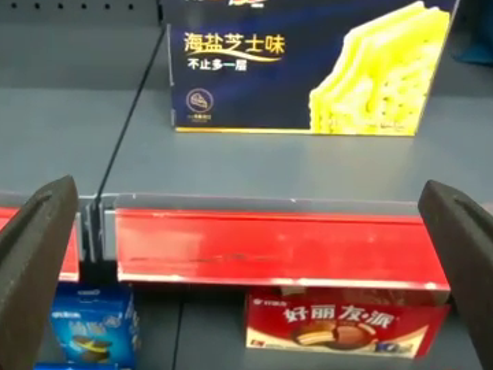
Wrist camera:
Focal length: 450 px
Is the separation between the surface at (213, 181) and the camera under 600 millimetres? Yes
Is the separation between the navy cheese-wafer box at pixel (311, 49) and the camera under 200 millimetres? No
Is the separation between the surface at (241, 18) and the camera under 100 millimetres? No
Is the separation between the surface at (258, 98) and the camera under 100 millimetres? No
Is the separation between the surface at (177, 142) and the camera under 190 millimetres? No
